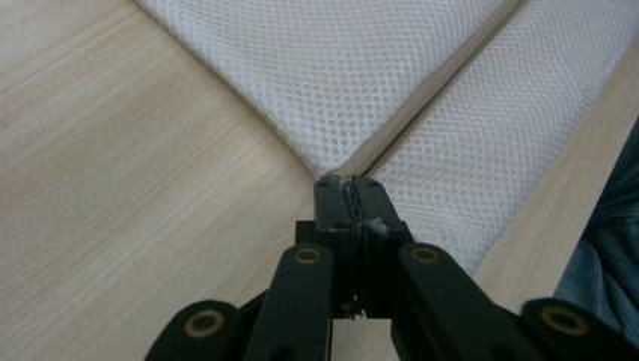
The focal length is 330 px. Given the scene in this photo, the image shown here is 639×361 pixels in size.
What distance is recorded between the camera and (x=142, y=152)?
0.436ft

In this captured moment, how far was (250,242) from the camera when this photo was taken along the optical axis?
0.413 ft

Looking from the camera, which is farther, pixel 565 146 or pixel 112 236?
pixel 565 146

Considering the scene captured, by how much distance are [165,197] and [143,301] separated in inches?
1.49

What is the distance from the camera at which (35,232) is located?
116 millimetres

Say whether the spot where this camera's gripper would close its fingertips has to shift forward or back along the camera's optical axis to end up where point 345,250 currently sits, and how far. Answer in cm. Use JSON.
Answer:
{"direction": "back", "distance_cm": 3.5}

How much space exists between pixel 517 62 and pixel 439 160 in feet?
0.298

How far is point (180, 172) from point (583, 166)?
200mm

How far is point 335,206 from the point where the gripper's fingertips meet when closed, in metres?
0.026

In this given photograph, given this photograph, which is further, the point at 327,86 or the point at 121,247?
the point at 327,86

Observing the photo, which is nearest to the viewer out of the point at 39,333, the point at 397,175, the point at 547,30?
the point at 39,333

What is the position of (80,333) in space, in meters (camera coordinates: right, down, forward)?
(-0.079, 0.051, 0.108)

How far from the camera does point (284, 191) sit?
0.136 meters

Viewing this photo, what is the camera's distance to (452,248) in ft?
0.426

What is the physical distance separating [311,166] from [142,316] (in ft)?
0.277

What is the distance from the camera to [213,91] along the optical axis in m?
0.149

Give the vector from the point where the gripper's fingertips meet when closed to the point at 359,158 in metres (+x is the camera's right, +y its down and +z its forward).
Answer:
(0.009, -0.018, 0.036)

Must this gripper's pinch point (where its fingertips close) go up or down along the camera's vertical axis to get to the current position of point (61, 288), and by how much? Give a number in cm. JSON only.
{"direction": "down", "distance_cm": 2.9}

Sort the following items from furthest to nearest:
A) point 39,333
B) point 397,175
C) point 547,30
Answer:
point 547,30 → point 397,175 → point 39,333

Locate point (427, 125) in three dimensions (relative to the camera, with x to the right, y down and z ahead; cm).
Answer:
(5.4, -2.8, 16.4)

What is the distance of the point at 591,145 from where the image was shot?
17.8 cm

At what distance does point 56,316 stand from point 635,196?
1.204ft

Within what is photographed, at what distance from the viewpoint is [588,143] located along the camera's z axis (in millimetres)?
178

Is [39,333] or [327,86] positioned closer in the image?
[39,333]

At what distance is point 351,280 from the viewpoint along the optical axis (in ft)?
0.263

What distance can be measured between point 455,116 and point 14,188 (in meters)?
0.191

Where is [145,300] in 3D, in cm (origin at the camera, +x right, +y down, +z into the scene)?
(-6.0, 4.1, 11.2)
